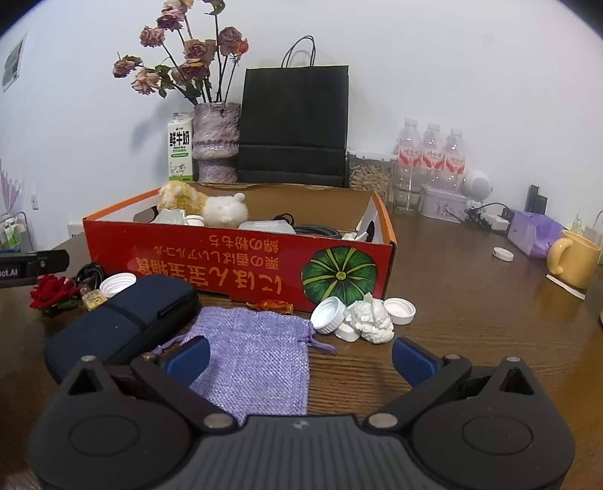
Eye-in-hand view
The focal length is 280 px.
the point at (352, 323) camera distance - 21.1 cm
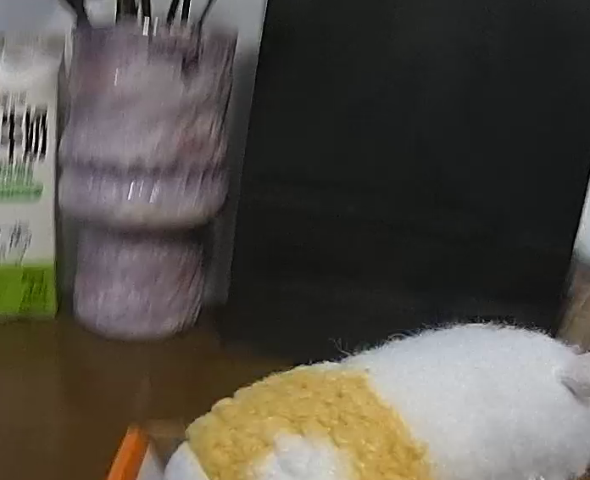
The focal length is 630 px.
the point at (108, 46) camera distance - 42.2 cm
